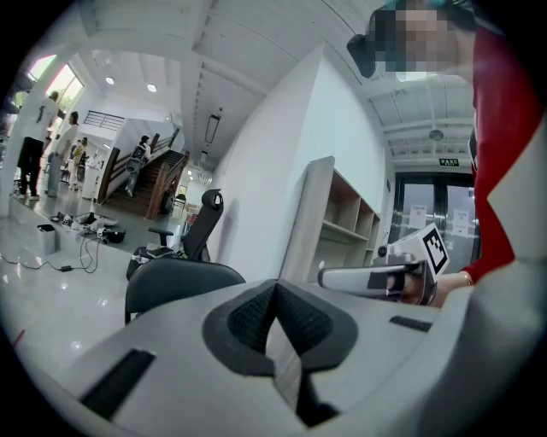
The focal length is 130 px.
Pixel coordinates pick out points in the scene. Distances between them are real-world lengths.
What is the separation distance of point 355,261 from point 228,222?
1074mm

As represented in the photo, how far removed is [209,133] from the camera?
238.1cm

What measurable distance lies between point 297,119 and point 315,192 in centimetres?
45.1

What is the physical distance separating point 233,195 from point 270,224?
0.802 meters

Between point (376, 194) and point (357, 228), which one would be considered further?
point (376, 194)

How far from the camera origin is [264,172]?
0.748 meters

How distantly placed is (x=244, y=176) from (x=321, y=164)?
2.530ft

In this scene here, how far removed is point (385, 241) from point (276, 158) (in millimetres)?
2376

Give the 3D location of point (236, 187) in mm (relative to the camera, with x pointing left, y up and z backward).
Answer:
(378, 298, -1207)

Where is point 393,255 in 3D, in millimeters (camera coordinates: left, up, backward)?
(-168, -54, -141)

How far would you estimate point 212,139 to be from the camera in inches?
104.41

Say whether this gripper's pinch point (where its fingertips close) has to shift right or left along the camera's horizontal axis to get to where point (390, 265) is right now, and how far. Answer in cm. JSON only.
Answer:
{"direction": "right", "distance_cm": 11.7}

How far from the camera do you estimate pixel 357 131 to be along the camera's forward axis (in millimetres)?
856

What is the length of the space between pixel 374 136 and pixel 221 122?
115.47 inches

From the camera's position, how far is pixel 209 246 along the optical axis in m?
1.608

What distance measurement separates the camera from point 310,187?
525 millimetres

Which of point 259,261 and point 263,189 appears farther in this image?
point 263,189

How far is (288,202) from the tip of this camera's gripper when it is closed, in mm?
436

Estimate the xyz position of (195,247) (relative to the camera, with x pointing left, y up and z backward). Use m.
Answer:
(0.584, -0.215, -0.845)

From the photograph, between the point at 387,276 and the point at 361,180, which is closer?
the point at 387,276

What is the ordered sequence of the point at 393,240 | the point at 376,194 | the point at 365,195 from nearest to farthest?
the point at 365,195 < the point at 376,194 < the point at 393,240

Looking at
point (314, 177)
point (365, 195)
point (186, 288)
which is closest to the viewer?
point (186, 288)

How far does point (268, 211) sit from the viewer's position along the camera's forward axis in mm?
598

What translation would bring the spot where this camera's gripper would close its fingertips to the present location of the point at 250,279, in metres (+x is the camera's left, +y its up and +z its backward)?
(0.126, -0.247, -0.474)

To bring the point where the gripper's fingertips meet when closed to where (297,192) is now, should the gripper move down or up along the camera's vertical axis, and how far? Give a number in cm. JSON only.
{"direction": "up", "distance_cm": 16.4}

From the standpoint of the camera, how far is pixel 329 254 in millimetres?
756

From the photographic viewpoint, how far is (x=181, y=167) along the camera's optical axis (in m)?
3.747
